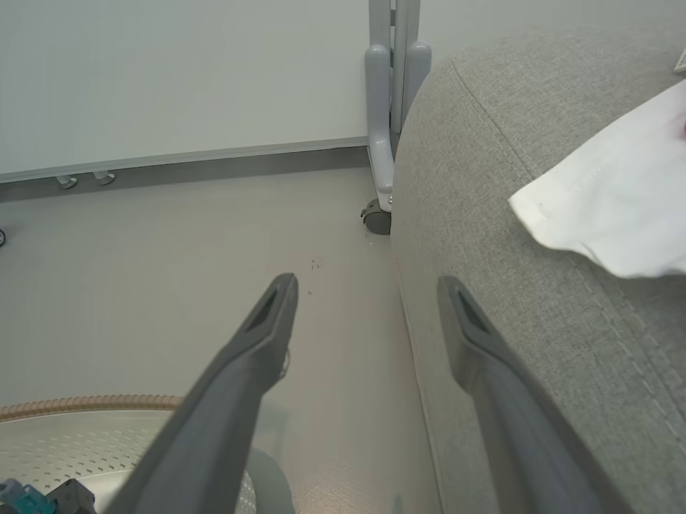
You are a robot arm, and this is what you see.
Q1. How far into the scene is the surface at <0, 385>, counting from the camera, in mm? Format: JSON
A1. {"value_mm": 483}

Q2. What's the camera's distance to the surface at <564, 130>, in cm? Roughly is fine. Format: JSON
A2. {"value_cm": 18}

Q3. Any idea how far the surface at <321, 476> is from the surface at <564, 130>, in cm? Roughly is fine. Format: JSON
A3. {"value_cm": 39}

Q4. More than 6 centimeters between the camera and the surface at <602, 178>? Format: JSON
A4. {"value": true}

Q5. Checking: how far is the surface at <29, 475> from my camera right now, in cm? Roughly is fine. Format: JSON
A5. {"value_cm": 34}

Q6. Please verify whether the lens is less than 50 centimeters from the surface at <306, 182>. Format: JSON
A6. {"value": false}

